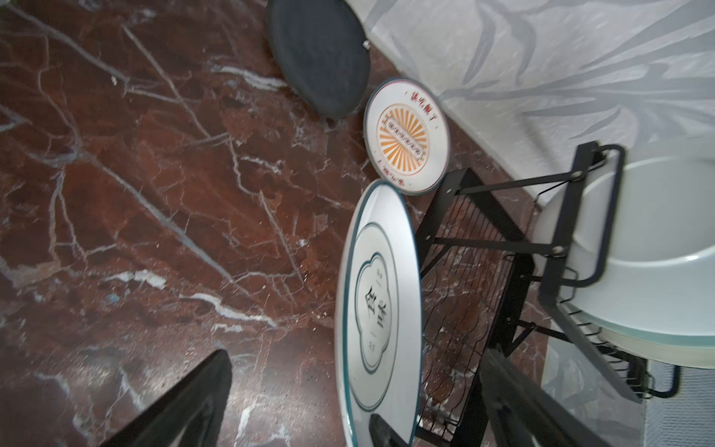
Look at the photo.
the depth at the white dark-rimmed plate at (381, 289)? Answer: Approximately 0.218 m.
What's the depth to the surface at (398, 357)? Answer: 0.228 m or so.
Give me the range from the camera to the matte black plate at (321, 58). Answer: The matte black plate at (321, 58) sits about 0.398 m away.
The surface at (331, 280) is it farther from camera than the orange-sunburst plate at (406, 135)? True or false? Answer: False.
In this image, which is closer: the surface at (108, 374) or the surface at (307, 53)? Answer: Going with the surface at (108, 374).
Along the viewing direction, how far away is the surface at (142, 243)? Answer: The surface at (142, 243) sits about 0.291 m away.
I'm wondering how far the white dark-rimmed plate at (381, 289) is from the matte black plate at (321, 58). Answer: My estimate is 0.356 m.
